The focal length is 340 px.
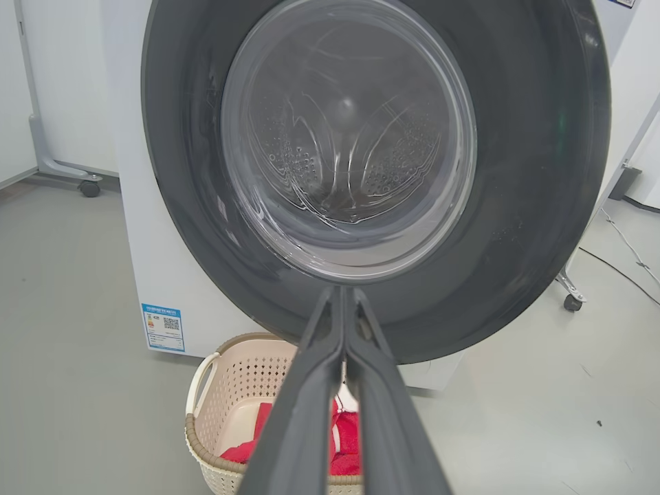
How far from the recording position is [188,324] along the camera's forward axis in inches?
23.03

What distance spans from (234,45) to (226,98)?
5.8 centimetres

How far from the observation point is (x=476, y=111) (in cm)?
27.4

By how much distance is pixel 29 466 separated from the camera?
40.2 centimetres

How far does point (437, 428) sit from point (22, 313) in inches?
30.00

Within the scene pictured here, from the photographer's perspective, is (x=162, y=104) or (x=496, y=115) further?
(x=162, y=104)

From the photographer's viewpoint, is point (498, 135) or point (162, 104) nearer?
point (498, 135)

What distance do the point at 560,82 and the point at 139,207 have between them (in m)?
0.504

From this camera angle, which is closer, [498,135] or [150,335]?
[498,135]

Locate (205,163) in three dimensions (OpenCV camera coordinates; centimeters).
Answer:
(-15.5, -10.5, 43.9)

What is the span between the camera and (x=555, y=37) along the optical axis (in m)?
0.222

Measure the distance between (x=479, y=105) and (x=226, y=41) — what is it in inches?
11.05

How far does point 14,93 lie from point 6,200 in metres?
0.307

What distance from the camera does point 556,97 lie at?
9.15 inches

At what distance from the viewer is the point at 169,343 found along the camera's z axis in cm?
60.6

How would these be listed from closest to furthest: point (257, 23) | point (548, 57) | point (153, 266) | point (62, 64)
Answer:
point (548, 57), point (257, 23), point (153, 266), point (62, 64)

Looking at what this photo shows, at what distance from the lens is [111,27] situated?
379 mm

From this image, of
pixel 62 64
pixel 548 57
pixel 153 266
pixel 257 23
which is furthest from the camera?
pixel 62 64

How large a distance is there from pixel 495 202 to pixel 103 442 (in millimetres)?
572

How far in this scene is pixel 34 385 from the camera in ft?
1.613

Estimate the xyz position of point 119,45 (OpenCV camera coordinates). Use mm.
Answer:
(-232, -224, 386)

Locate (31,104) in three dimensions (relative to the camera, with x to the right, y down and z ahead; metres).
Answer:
(-0.872, -0.420, 1.011)

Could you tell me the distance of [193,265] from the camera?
53.0 centimetres
